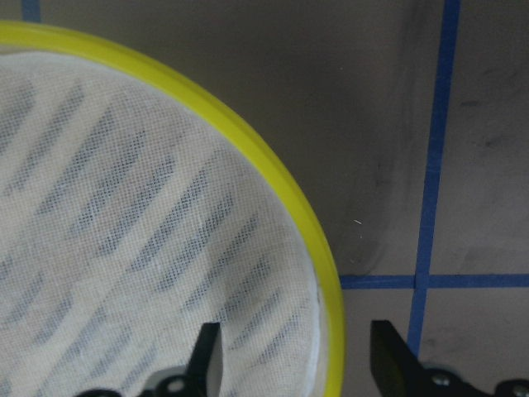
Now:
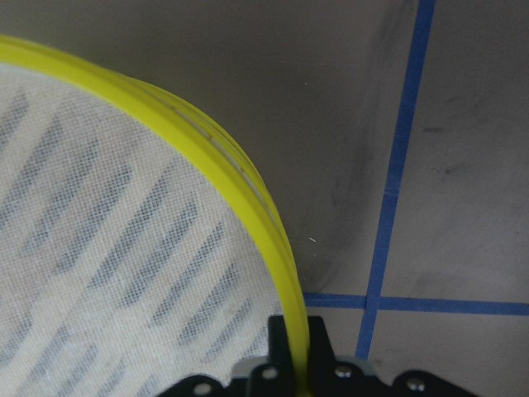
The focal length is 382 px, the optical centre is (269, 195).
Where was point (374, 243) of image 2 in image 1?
[420, 221]
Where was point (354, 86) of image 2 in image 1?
[389, 67]
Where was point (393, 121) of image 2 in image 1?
[429, 98]
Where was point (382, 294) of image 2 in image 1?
[431, 273]
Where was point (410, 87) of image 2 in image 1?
[444, 63]
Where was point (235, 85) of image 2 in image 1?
[273, 76]
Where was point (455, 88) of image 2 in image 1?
[490, 61]
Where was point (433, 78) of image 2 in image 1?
[467, 52]
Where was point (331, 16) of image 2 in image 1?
[362, 0]
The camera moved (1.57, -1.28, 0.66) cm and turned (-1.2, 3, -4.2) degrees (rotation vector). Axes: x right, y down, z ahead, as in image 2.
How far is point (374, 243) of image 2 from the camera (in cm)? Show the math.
Match in image 1: (420, 221)
Lens distortion: small
Corrected for the turn = (420, 221) rotated by (1.2, -3, 4.2) degrees = (395, 223)
Parallax in x = 395 − 374 = 21 px
Pixels from centre = 395 − 269 = 126 px
Depth = (focal length × move right − pixels from centre × move ahead) / parallax = (382 × 1.57 − 126 × 0.66) / 21 = (599.74 − 83.16) / 21 = 516.58 / 21 = 24.6 cm
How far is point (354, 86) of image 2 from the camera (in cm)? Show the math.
Match in image 1: (389, 67)
Lens distortion: small
Corrected for the turn = (389, 67) rotated by (1.2, -3, 4.2) degrees = (377, 68)
Parallax in x = 377 − 354 = 23 px
Pixels from centre = 377 − 269 = 108 px
Depth = (focal length × move right − pixels from centre × move ahead) / parallax = (382 × 1.57 − 108 × 0.66) / 23 = (599.74 − 71.28) / 23 = 528.46 / 23 = 23.0 cm
